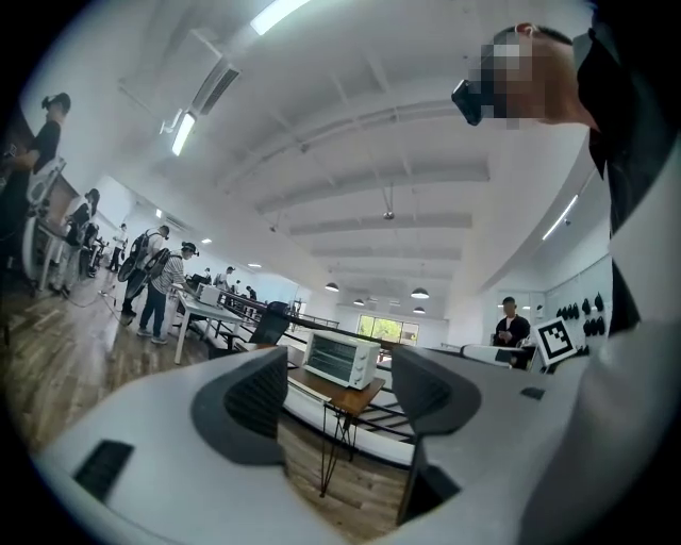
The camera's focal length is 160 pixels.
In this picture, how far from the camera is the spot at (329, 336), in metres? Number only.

0.947

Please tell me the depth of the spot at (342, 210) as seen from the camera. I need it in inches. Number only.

157.1

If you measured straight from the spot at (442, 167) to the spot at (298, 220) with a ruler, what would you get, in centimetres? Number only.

410.9

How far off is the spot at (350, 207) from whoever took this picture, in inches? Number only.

148.4

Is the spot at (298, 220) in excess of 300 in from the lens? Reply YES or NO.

NO.

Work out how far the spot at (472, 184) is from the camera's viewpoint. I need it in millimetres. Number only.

2107

